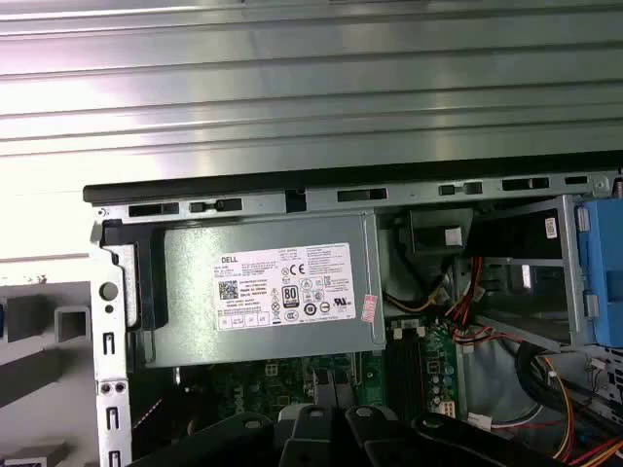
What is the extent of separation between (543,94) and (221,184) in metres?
0.360

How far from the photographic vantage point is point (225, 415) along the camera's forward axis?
1.134 ft

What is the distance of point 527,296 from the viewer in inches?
14.23

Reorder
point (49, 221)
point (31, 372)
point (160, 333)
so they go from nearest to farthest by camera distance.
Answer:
point (160, 333)
point (31, 372)
point (49, 221)

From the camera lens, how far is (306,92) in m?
0.382

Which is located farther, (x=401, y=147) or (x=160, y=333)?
(x=401, y=147)

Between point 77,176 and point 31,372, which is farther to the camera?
point 77,176

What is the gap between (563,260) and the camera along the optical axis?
0.715ft

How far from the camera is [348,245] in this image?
0.710 feet

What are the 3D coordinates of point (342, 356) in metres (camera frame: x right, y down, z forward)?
(0.028, 0.107, 0.349)

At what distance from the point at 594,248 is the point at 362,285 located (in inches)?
5.13

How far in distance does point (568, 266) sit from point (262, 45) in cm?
33.1

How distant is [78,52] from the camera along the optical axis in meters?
0.377

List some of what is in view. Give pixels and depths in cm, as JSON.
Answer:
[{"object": "power supply", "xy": [263, 293], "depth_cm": 21.4}]

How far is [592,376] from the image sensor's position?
1.220 feet

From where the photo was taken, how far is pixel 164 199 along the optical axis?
0.673ft

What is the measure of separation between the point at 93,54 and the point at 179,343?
1.067 feet

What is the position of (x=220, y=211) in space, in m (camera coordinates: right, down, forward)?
(-0.049, -0.014, 0.206)
